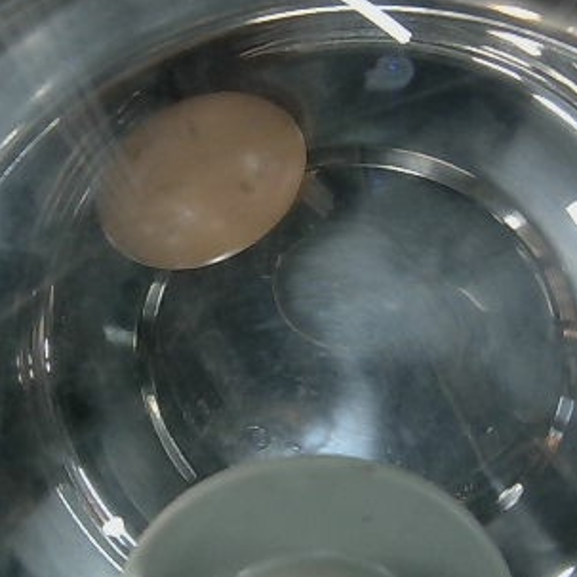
Would you say the egg at [208, 174] is narrower than 100 mm? Return a boolean.
True

In screen terms, is the egg at [208, 174] up or down from the lid at [541, 282]?
up

Someone wants to drag the lid at [541, 282] to the egg at [208, 174]. Do they drag it right or left in the picture?
left

